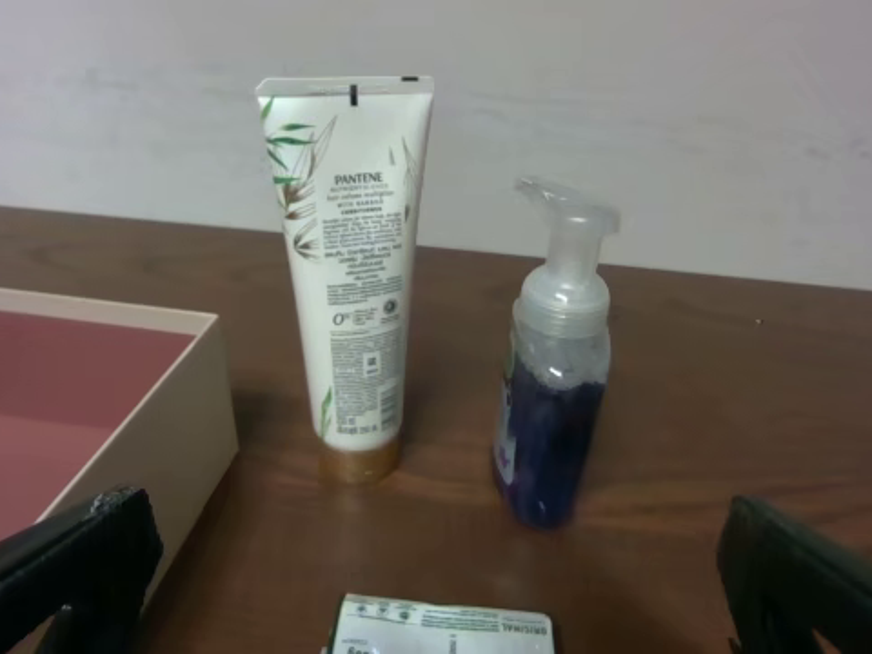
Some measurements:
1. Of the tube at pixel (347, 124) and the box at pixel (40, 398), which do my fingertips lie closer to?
tube
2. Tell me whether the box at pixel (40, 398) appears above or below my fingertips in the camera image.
above
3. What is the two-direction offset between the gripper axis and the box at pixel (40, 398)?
left: 23.3 cm, then down: 11.4 cm
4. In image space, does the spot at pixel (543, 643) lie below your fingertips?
yes
